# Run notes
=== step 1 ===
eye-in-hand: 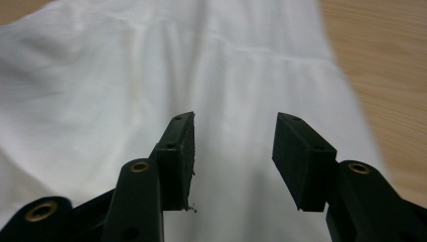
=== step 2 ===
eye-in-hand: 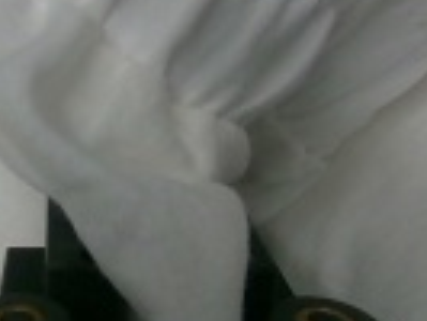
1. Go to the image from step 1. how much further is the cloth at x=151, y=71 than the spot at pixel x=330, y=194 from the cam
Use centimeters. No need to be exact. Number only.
19
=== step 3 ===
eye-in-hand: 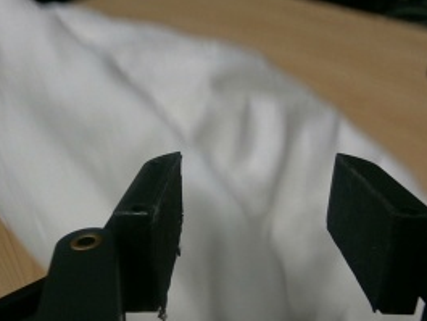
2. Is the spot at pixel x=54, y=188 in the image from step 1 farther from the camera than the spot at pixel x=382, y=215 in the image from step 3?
Yes
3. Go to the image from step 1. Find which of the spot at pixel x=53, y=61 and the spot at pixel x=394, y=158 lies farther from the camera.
spot at pixel x=53, y=61
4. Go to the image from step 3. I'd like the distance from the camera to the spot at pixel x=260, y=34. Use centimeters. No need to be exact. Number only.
45
